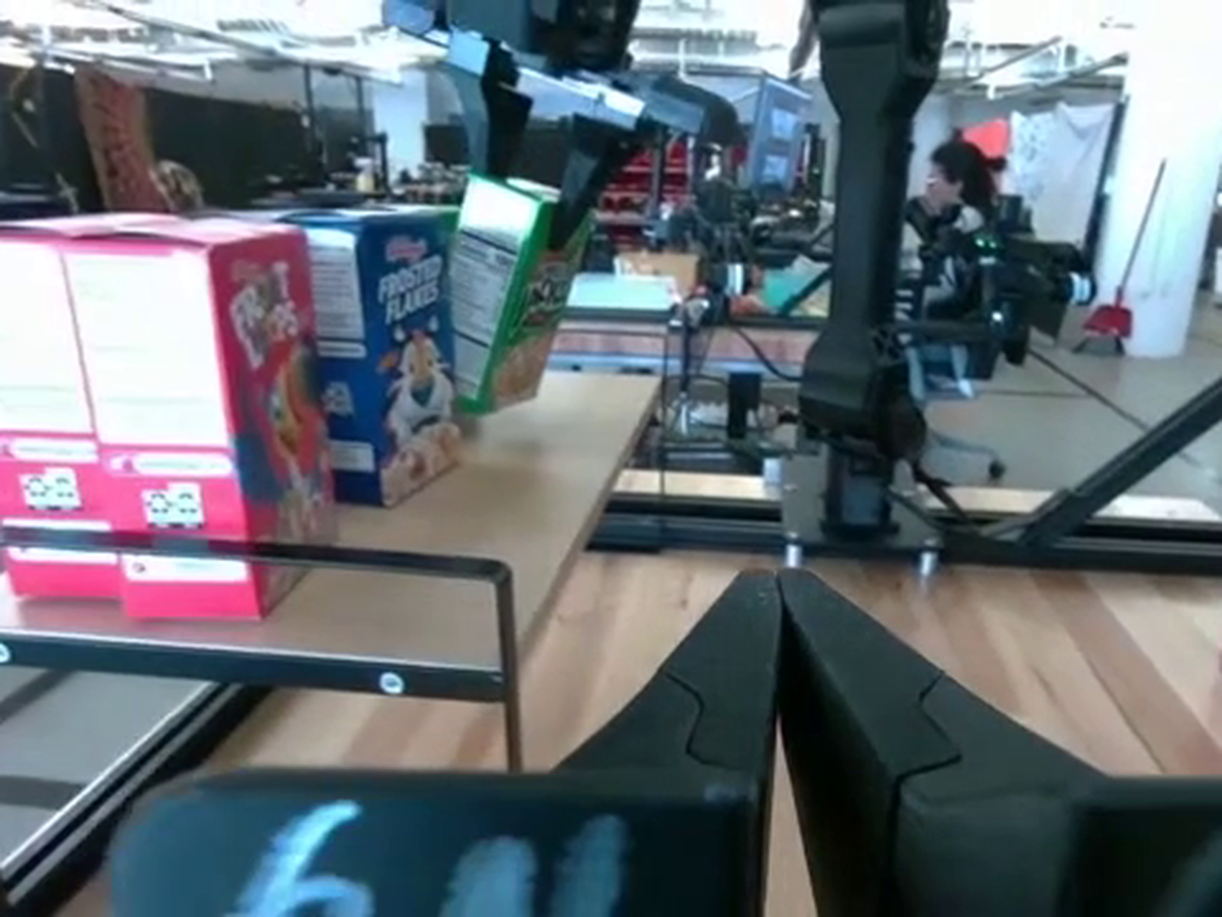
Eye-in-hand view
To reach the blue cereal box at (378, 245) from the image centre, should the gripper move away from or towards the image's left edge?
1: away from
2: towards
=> 2
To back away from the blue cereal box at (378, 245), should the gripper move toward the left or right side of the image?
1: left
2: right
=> 2
